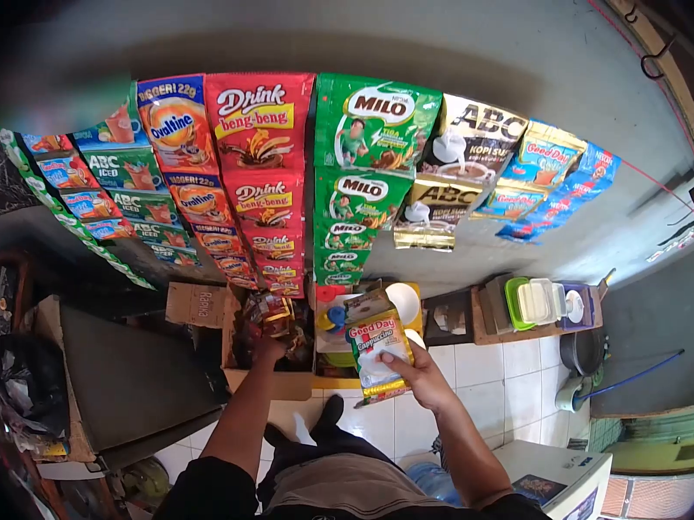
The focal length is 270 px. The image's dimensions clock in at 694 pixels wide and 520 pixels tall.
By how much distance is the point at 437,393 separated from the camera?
13.29 inches

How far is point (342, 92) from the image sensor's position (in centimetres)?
17.0

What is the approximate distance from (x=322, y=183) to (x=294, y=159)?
4.0cm

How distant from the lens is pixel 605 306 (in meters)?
1.38

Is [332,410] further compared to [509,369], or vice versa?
[509,369]

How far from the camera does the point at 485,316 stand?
111.2 centimetres

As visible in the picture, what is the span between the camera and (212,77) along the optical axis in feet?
0.49

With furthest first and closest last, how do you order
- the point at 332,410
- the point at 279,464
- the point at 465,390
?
1. the point at 465,390
2. the point at 332,410
3. the point at 279,464

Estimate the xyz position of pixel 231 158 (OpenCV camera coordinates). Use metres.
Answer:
(-0.109, -0.096, 0.221)

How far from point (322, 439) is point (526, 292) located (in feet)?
3.60

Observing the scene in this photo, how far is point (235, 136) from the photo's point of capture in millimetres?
202

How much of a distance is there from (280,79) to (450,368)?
1697 millimetres

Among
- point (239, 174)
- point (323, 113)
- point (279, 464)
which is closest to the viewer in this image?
point (323, 113)

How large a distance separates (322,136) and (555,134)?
0.22m

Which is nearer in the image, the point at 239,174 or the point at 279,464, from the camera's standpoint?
the point at 239,174

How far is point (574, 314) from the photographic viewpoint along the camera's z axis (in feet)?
3.64

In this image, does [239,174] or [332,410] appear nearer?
[239,174]

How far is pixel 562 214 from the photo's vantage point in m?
0.29

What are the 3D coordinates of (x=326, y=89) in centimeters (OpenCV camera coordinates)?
(-1.6, -12.6, 16.8)

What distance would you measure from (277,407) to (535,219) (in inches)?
60.77

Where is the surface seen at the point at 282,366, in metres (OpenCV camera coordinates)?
(-0.184, 0.299, 0.697)

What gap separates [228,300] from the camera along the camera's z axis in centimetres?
63.8

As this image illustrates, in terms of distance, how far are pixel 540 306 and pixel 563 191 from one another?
0.81m
